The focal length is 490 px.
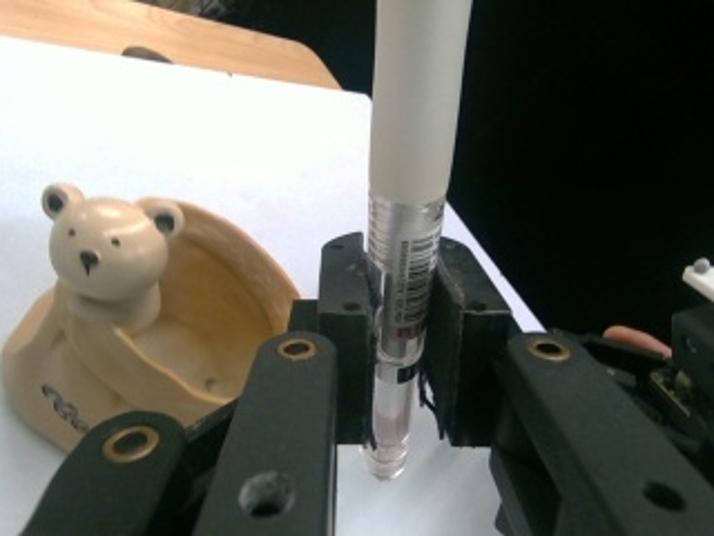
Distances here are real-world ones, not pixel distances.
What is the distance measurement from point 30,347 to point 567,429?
0.501ft

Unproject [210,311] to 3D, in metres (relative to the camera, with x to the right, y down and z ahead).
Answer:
(-0.061, 0.018, 0.201)

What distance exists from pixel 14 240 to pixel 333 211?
21.4cm

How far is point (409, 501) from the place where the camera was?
0.26 meters

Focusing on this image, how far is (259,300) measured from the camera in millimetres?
184

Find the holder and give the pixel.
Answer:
(137, 324)

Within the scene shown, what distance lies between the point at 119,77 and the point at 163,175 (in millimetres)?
82

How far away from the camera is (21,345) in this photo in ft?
0.49

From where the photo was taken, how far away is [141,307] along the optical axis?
0.427ft

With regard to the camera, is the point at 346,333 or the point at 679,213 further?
the point at 679,213

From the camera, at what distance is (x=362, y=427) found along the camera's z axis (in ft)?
0.28

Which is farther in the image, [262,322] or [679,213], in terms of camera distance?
[679,213]

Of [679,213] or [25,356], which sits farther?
[679,213]

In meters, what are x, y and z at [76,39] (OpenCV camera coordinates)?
(-0.196, -0.160, 0.330)

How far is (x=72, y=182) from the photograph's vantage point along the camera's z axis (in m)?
0.24

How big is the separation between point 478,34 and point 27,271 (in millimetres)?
1099

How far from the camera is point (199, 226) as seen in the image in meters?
0.17

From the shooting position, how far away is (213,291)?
0.19 meters
